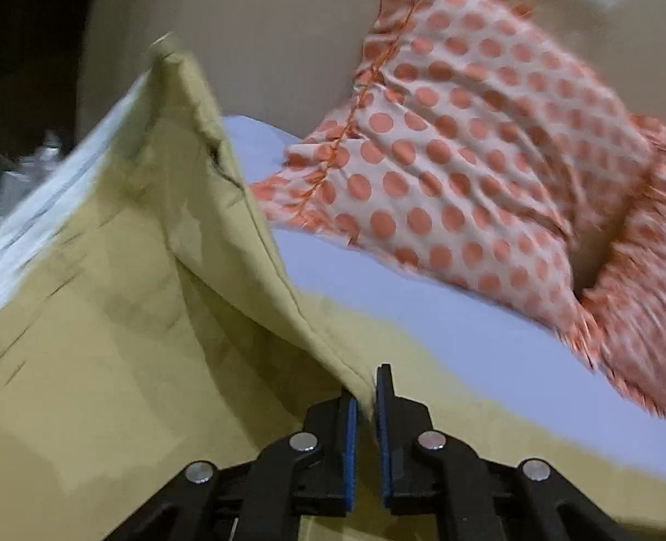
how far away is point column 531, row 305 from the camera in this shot About 372 millimeters from the camera.
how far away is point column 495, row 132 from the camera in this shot About 348 millimeters from the camera.
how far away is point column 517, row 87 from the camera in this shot About 323 millimeters from the camera.
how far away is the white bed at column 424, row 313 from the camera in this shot About 321 millimeters from the camera.
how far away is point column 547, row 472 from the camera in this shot About 53 millimeters from the camera.
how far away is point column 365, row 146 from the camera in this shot About 351 millimeters from the camera.
